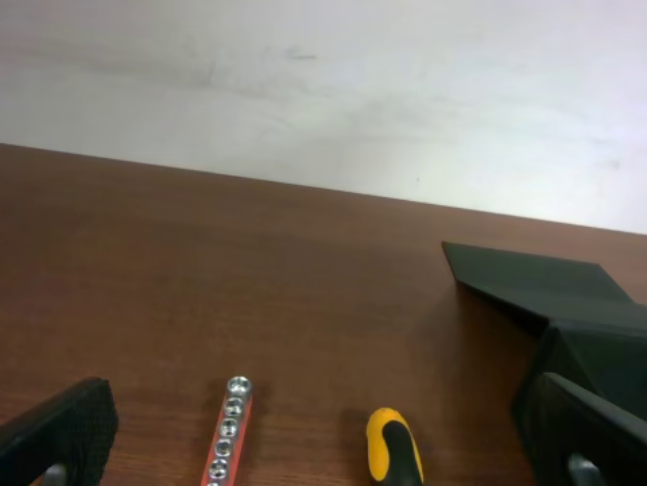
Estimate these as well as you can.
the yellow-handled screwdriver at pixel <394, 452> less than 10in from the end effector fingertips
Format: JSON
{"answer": true}
